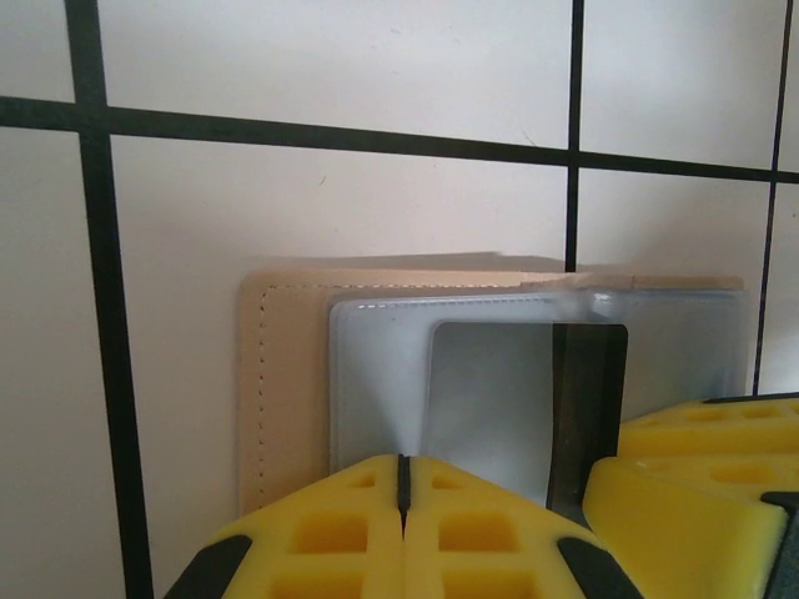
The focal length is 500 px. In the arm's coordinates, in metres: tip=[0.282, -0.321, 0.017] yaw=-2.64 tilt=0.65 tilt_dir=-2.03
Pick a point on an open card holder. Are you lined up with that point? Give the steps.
Open card holder: pixel (294, 376)
Going straight down, the gripper lands at: (381, 464)
Gap right in the picture ≈ -0.019 m
Gap up in the picture ≈ 0.022 m
Picture right, in the arm's axes = (cos(yaw), sin(yaw)) = (cos(-2.64), sin(-2.64)) = (-0.877, -0.481)
Picture up, in the arm's axes = (-sin(yaw), cos(yaw)) = (0.481, -0.877)
Move = gap right × picture right + gap up × picture up = -0.019 × (-0.877, -0.481) + 0.022 × (0.481, -0.877) = (0.027, -0.010) m
Target = tip + move = (0.282, -0.321) + (0.027, -0.010) = (0.309, -0.331) m
Length of the move = √(0.027² + (-0.010)²) = 0.029 m
Lined up (within 0.02 m)? 0.029 ≥ 0.02, so no
